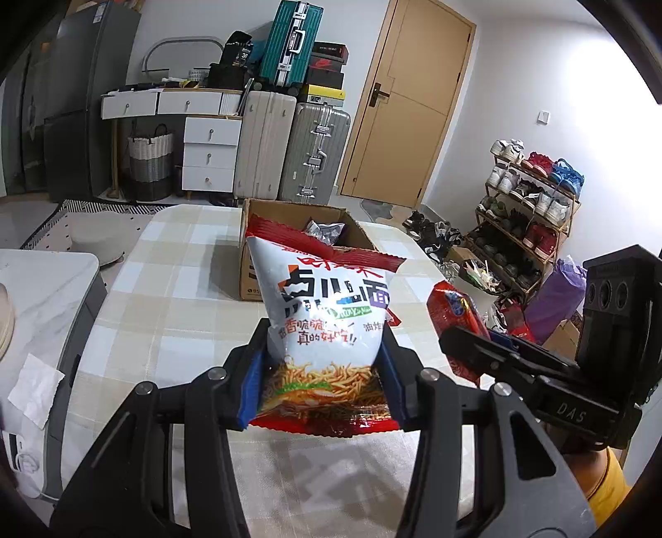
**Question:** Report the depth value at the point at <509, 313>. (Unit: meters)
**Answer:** Roughly 1.247 m

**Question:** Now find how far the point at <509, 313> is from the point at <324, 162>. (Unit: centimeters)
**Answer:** Roughly 164.5 cm

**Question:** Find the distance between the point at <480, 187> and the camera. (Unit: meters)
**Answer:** Roughly 2.140 m

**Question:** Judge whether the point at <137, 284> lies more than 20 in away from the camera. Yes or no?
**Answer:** No

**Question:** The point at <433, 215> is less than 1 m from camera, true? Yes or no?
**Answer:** No

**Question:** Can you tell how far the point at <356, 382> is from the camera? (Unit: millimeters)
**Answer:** Roughly 85 mm

